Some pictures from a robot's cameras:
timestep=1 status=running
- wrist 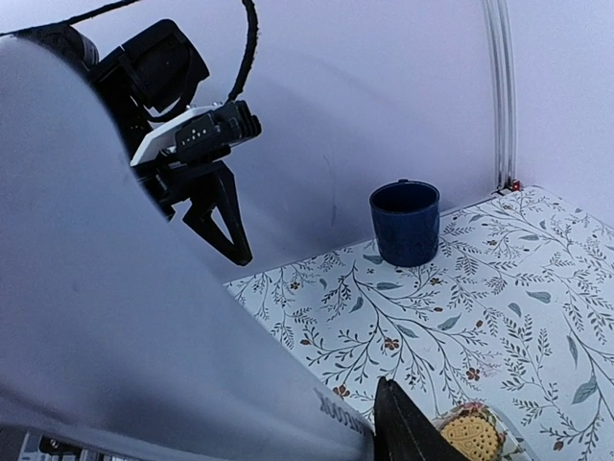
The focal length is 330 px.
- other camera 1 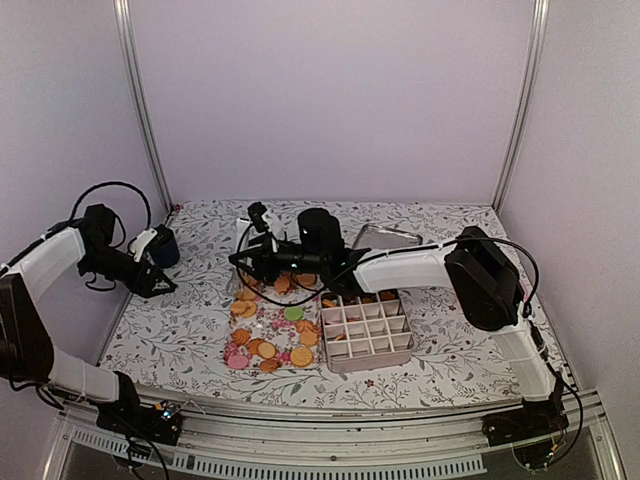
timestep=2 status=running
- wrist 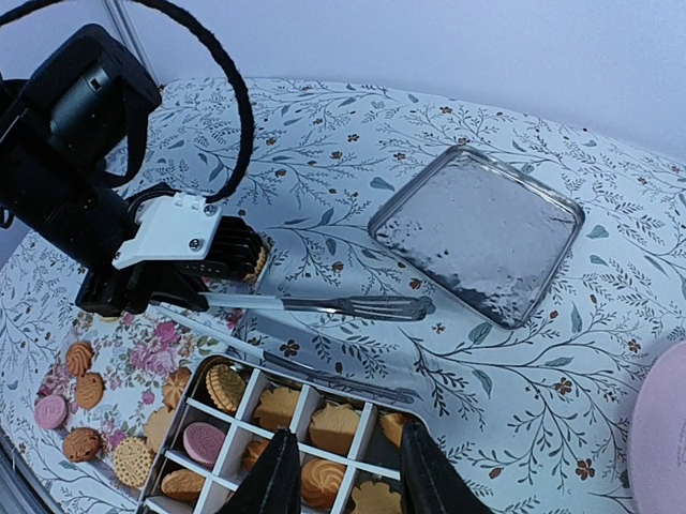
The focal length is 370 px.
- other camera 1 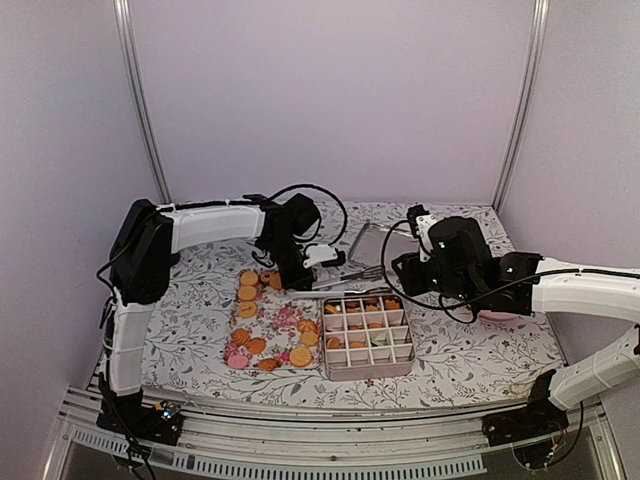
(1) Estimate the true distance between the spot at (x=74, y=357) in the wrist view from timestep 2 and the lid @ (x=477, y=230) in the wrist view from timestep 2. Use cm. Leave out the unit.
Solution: 45.7
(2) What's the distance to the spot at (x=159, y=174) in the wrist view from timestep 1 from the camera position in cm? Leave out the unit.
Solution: 21.5
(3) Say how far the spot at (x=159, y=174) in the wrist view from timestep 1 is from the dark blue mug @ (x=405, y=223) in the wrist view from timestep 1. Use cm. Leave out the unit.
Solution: 26.9
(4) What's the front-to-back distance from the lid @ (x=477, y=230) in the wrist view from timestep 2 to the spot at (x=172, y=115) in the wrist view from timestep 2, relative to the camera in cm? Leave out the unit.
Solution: 24.0
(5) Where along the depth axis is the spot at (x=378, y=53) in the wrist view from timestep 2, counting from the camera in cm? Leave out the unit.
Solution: 50.6
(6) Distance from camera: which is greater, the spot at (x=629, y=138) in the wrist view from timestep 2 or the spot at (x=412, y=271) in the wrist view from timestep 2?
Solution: spot at (x=629, y=138) in the wrist view from timestep 2
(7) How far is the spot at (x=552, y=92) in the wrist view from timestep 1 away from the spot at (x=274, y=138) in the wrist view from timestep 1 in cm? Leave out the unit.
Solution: 45.3
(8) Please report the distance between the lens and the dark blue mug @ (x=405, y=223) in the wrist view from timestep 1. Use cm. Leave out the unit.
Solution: 36.8
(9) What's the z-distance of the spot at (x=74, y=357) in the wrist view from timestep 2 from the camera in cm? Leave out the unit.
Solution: 31.5
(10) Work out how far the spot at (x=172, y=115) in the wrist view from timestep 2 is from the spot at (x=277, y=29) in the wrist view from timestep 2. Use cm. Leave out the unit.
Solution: 25.1
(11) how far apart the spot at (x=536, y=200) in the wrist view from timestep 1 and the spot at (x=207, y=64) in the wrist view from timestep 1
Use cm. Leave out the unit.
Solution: 55.6
